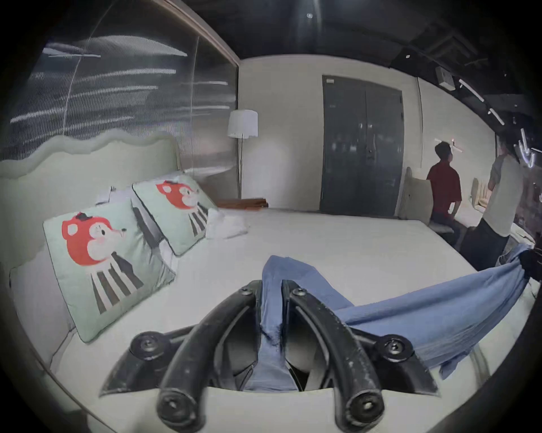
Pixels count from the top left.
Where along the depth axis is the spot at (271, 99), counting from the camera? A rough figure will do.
7 ft
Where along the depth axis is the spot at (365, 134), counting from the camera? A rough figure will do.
7 ft
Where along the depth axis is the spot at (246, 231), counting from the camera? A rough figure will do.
3 ft
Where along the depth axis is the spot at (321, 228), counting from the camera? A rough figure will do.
3 ft
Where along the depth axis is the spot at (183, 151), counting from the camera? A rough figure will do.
4 ft
